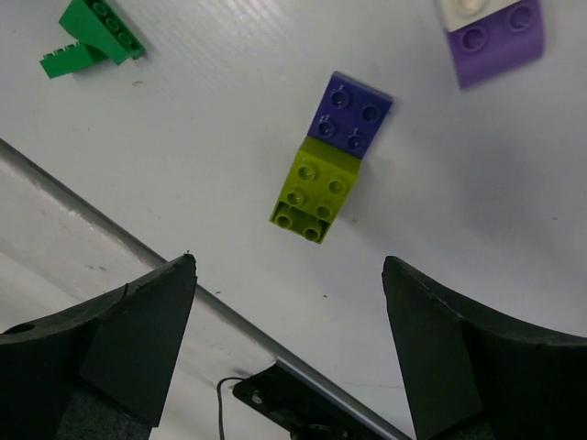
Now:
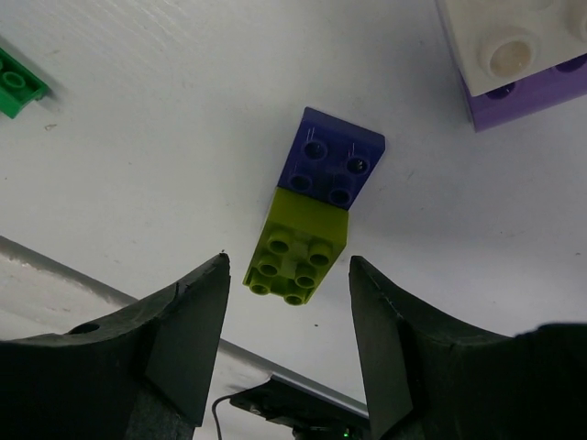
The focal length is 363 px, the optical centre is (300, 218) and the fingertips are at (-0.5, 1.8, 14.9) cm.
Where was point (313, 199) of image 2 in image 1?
[334, 144]
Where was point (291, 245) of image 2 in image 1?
[314, 175]
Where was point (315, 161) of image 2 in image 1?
[339, 109]
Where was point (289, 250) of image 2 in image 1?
[312, 179]
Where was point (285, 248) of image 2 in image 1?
[310, 177]
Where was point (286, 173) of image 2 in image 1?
[315, 122]
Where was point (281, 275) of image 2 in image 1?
[303, 207]
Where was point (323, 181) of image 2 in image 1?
[343, 127]
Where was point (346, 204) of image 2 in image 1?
[360, 149]
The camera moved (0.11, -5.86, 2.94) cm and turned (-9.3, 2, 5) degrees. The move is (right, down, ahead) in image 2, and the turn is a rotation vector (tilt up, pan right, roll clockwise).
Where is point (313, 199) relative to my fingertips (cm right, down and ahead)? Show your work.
Match in image 1: (334, 144)
Lens distortion: small
With the camera's turn undone = (334, 144) rotated by (9.3, -2, -5) degrees = (313, 78)
Shift in y = 78 − 199 = -121 px
Pixels from centre = 78 − 218 = -140 px
Depth = (focal length × move down − pixels from centre × move ahead) / shift = (363 × (-5.86) − (-140) × 2.94) / (-121) = (-2127.18 − (-411.6)) / (-121) = -1715.58 / (-121) = 14.2 cm
Right of the camera = (x − centre x) × depth / focal length = (313 − 300) × 14.2 / 363 = 0.5 cm
Down from the camera = (y − centre y) × depth / focal length = (199 − 218) × 14.2 / 363 = -0.7 cm
Offset = (right, down, depth) − fingertips = (0.5, -0.7, 14.2) − (-0.5, 1.8, 14.9) = (1.0, -2.5, -0.7) cm
Between the fingers? no
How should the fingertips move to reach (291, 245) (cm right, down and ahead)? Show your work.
Match in image 1: (314, 175)
Lens distortion: small
With the camera's turn undone = (314, 175) rotated by (9.3, -2, -5) degrees = (295, 113)
Shift in y = 113 − 245 = -132 px
Pixels from centre = 113 − 218 = -105 px
Depth = (focal length × move down − pixels from centre × move ahead) / shift = (363 × (-5.86) − (-105) × 2.94) / (-132) = (-2127.18 − (-308.7)) / (-132) = -1818.48 / (-132) = 13.8 cm
Right of the camera = (x − centre x) × depth / focal length = (291 − 300) × 13.8 / 363 = -0.3 cm
Down from the camera = (y − centre y) × depth / focal length = (245 − 218) × 13.8 / 363 = 1.0 cm
Offset = (right, down, depth) − fingertips = (-0.3, 1.0, 13.8) − (-0.5, 1.8, 14.9) = (0.2, -0.8, -1.1) cm
Between the fingers? maybe
